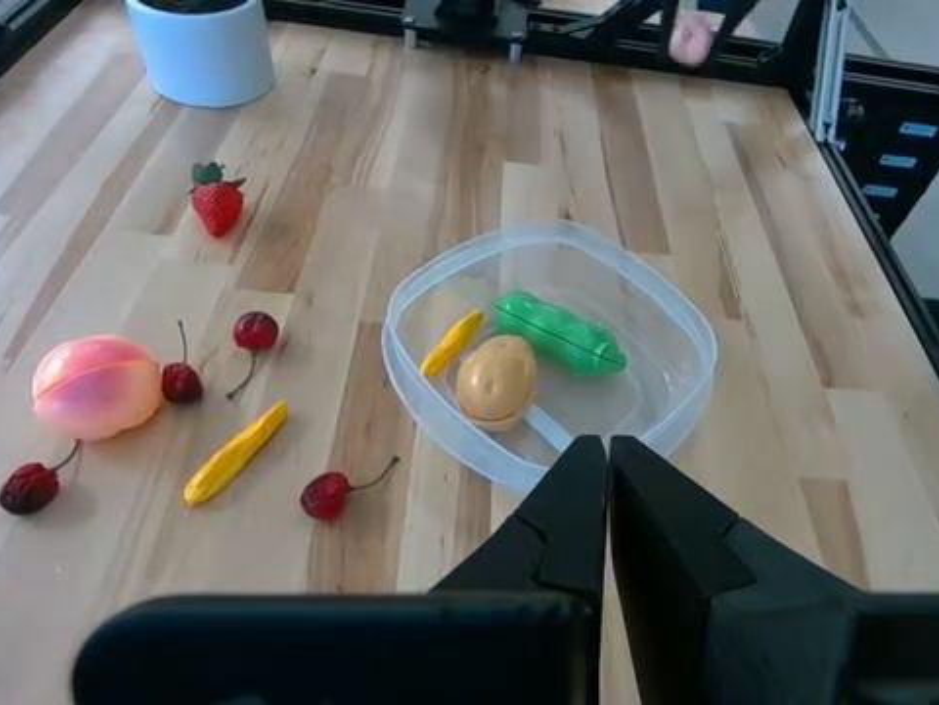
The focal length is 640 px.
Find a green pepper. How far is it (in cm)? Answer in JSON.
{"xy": [568, 339], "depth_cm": 38.7}
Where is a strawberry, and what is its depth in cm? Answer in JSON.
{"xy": [216, 194], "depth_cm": 42.1}
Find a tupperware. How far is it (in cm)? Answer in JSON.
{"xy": [556, 261], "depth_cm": 47.0}
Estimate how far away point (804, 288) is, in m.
0.49
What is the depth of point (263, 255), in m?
0.43
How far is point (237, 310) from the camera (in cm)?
39.7
